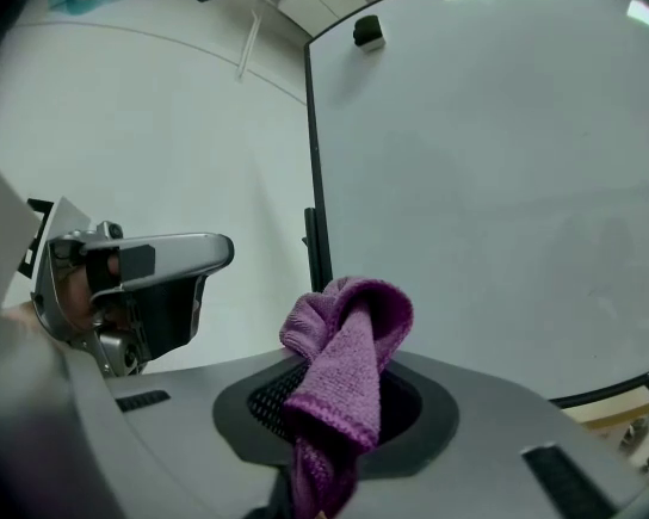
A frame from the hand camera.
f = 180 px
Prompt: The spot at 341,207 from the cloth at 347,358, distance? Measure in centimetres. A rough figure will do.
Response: Roughly 25 cm.

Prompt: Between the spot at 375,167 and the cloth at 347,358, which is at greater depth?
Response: The spot at 375,167 is deeper.

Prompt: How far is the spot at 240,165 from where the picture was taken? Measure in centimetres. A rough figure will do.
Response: Looks like 64 cm.

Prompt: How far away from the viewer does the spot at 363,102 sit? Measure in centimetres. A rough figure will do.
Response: About 25 cm.

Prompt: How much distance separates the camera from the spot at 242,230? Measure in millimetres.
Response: Looks like 629 mm.

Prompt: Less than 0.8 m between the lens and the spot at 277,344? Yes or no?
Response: Yes.

